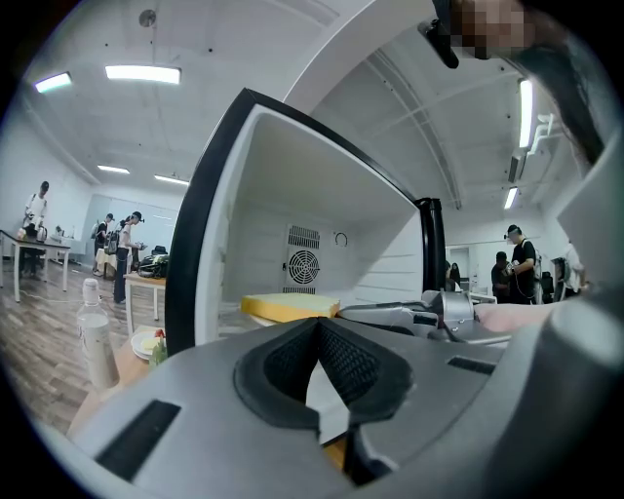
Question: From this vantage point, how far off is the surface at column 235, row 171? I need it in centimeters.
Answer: The depth is 10.9 centimeters.

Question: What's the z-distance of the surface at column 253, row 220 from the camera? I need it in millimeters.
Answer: The surface at column 253, row 220 sits about 294 millimeters away.

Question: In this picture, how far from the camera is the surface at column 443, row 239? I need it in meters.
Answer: About 0.261 meters from the camera.

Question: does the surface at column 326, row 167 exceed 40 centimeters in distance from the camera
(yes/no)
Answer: No.

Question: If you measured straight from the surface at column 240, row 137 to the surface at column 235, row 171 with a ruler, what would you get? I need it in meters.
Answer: 0.030 meters

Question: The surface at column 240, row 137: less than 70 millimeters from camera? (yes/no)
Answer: No.

